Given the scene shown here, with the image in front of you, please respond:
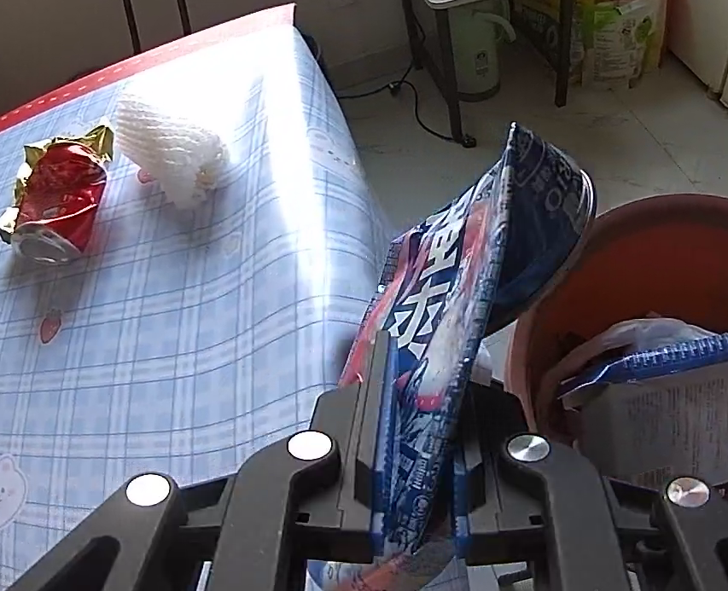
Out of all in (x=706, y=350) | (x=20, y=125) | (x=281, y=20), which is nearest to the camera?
(x=706, y=350)

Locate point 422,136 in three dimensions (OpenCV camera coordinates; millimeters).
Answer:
(160, -434, 1391)

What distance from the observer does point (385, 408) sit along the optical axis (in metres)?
0.095

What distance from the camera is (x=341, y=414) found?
96 mm

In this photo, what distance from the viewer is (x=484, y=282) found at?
0.091 metres

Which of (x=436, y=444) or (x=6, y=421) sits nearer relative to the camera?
(x=436, y=444)

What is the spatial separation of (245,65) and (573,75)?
1.189 metres

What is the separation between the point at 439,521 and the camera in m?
0.090

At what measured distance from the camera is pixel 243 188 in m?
0.367

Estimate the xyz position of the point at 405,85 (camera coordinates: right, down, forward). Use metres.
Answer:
(0.122, -0.638, 1.510)

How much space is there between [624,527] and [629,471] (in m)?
0.302

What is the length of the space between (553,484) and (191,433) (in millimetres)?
257

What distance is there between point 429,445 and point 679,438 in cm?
29.8

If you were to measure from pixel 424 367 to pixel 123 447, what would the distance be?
0.869 ft

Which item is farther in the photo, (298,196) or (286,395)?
(298,196)

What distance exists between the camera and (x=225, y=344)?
30.6 centimetres

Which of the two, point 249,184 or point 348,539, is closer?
point 348,539

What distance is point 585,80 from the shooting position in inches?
52.58

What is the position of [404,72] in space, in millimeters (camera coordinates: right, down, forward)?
(120, -685, 1511)

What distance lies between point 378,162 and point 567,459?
1.360 meters

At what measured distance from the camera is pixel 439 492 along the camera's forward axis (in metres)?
0.087

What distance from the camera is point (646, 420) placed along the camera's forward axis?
0.300m

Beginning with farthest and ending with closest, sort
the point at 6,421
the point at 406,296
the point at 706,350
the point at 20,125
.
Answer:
1. the point at 20,125
2. the point at 6,421
3. the point at 706,350
4. the point at 406,296
